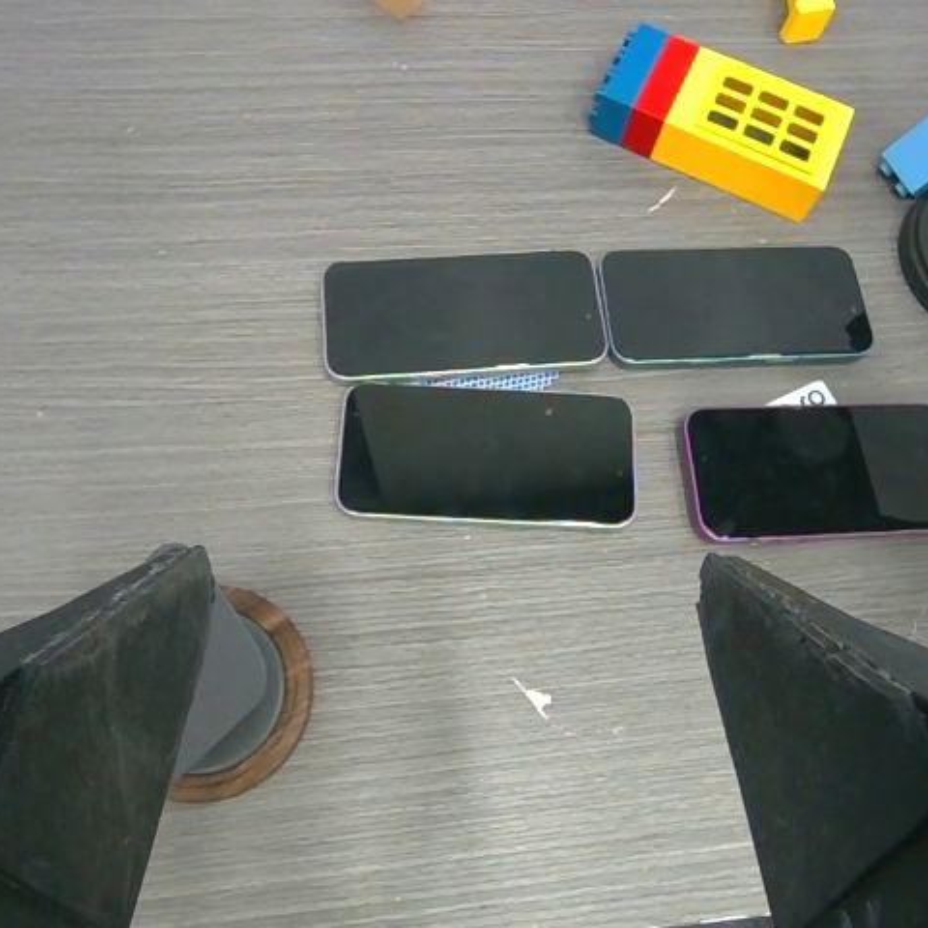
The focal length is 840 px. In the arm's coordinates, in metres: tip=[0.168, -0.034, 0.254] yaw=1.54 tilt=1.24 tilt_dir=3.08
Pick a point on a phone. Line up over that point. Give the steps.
Phone: at (470, 455)
Going straight down, the gripper lands at: (413, 704)
Gap right in the picture ≈ 0.026 m
Gap up in the picture ≈ 0.119 m
Picture right, in the arm's axes = (cos(yaw), sin(yaw)) = (cos(1.54), sin(1.54)) = (0.031, 1.000)
Picture up, in the arm's axes = (-sin(yaw), cos(yaw)) = (-1.000, 0.031)
Move = gap right × picture right + gap up × picture up = 0.026 × (0.031, 1.000) + 0.119 × (-1.000, 0.031) = (-0.118, 0.030) m
Goal = tip + move = (0.168, -0.034) + (-0.118, 0.030) = (0.050, -0.004) m
Length of the move = √((-0.118)² + 0.030²) = 0.122 m
Already lined up (within 0.02 m)? 0.122 ≥ 0.02, so no
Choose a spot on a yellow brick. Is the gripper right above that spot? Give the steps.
Yellow brick: at (754, 134)
Going straight down, the gripper lands at: (413, 704)
Gap right in the picture ≈ 0.184 m
Gap up in the picture ≈ 0.305 m
Picture right, in the arm's axes = (cos(yaw), sin(yaw)) = (cos(1.54), sin(1.54)) = (0.031, 1.000)
Picture up, in the arm's axes = (-sin(yaw), cos(yaw)) = (-1.000, 0.031)
Move = gap right × picture right + gap up × picture up = 0.184 × (0.031, 1.000) + 0.305 × (-1.000, 0.031) = (-0.299, 0.193) m
Goal = tip + move = (0.168, -0.034) + (-0.299, 0.193) = (-0.131, 0.159) m
Length of the move = √((-0.299)² + 0.193²) = 0.356 m
Lined up (within 0.02 m)? 0.356 ≥ 0.02, so no
